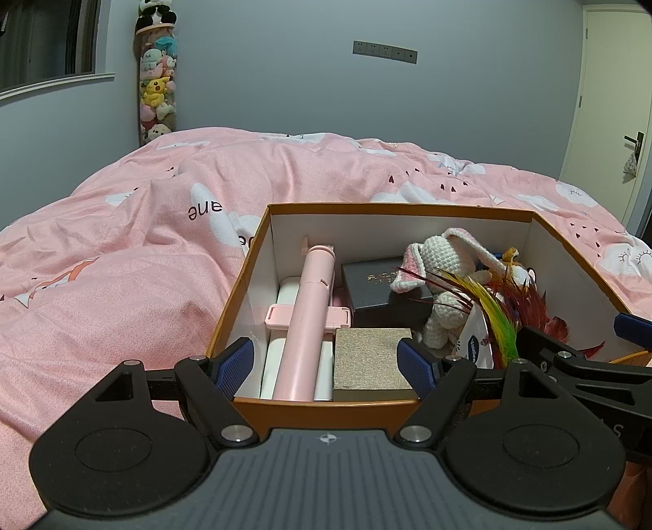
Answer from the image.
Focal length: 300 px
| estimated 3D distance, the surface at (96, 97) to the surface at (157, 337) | 1.79 meters. |
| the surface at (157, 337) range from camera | 0.19 meters. |
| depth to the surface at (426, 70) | 1.62 meters. |
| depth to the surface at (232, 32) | 1.46 meters. |
